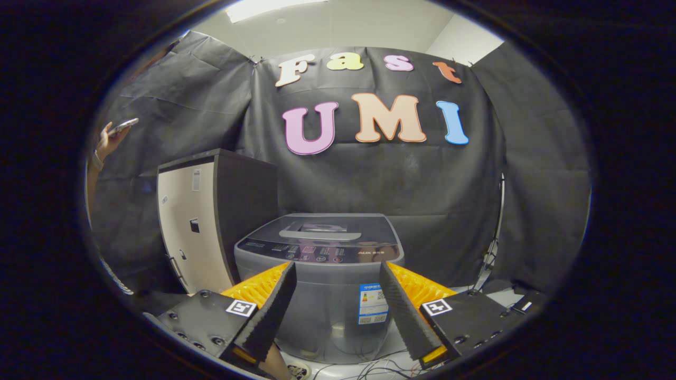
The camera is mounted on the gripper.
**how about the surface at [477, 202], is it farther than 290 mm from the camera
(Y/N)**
Y

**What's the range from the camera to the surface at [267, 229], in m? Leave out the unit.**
0.444

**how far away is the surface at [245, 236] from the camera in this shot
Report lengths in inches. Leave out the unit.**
15.1

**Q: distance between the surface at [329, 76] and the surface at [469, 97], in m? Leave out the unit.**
0.838

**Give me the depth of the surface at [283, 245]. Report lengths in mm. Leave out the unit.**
348

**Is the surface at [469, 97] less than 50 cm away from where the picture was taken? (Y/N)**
N

